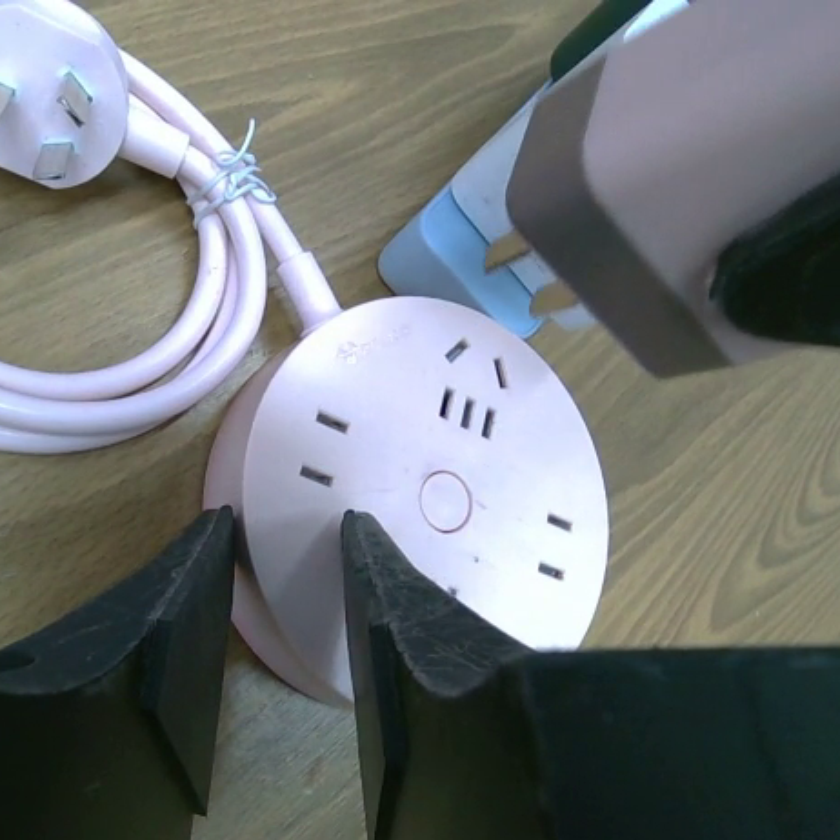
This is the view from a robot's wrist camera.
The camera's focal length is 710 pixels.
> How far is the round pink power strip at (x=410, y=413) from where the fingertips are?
42 millimeters.
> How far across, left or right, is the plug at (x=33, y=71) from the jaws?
Left: 52 millimeters.
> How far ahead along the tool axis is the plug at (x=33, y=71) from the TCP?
70 millimeters.
